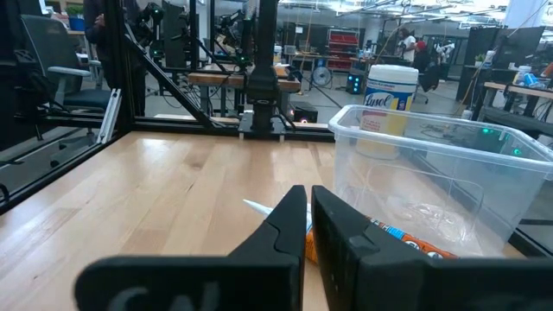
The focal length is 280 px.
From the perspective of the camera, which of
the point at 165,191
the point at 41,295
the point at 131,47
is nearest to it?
the point at 41,295

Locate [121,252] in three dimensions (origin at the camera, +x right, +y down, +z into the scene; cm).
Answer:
(-18.3, 11.5, 33.0)

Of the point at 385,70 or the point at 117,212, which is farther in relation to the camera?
the point at 385,70

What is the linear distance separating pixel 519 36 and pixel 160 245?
3.688 meters

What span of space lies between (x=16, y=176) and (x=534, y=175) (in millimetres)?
766

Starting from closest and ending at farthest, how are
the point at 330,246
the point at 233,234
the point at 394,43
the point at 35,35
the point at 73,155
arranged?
the point at 330,246
the point at 233,234
the point at 73,155
the point at 35,35
the point at 394,43

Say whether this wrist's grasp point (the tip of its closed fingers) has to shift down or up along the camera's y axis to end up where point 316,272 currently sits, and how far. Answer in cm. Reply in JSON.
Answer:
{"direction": "down", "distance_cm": 11.4}

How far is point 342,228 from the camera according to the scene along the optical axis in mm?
72

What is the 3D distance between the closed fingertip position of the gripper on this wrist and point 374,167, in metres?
0.254

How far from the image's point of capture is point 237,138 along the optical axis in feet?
2.391

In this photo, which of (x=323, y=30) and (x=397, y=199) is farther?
(x=323, y=30)

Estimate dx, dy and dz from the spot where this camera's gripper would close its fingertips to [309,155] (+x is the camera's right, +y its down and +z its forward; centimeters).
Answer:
(6.9, -2.1, 54.0)

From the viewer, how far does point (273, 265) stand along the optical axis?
0.114ft

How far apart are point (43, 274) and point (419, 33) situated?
4979 mm

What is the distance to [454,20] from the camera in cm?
407.6

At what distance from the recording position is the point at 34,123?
0.754 metres

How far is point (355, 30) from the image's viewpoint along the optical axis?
167.59 inches

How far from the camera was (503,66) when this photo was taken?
2.790 meters

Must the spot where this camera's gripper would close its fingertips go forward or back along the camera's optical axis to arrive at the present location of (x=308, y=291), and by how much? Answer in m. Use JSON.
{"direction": "forward", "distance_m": 0.185}

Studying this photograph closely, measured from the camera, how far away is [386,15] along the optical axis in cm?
420.1

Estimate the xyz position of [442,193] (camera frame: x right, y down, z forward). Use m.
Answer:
(0.192, 0.043, 0.318)

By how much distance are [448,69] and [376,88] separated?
4476 mm

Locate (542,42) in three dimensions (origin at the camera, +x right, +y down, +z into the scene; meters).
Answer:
(2.501, -1.060, 2.604)

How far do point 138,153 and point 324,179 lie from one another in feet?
1.318

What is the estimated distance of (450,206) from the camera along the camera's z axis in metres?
0.321

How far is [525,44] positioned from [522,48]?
0.042 metres

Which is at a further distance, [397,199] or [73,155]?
[73,155]
